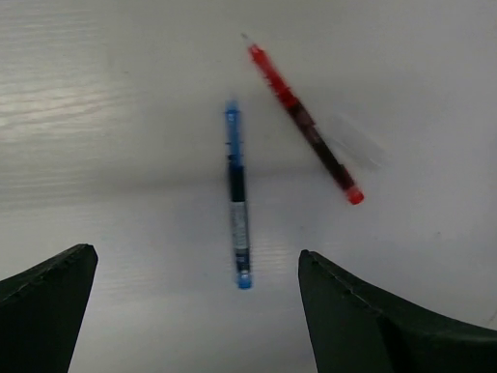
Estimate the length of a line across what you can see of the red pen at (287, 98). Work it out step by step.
Real size ≈ 12.3 cm
Edges: (243, 33), (359, 202)
Size in the image = √((359 − 243)² + (202 − 33)²) = 205 px
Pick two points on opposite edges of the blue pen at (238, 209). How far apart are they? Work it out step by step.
Real size ≈ 11.7 cm
Edges: (230, 101), (244, 289)
Size in the image = √((244 − 230)² + (289 − 101)²) = 189 px
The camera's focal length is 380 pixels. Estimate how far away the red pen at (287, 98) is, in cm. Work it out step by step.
Depth = focal length × real size / size in the image = 380 × 12.3 / 205 = 22.8 cm
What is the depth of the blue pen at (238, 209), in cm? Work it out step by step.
Depth = focal length × real size / size in the image = 380 × 11.7 / 189 = 23.5 cm
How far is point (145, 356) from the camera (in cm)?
25.0
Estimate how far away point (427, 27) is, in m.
0.223
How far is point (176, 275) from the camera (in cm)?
24.0
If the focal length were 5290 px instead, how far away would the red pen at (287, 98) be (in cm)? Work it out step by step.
Depth = focal length × real size / size in the image = 5290 × 12.3 / 205 = 317.4 cm
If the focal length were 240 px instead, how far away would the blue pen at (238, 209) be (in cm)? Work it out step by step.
Depth = focal length × real size / size in the image = 240 × 11.7 / 189 = 14.9 cm
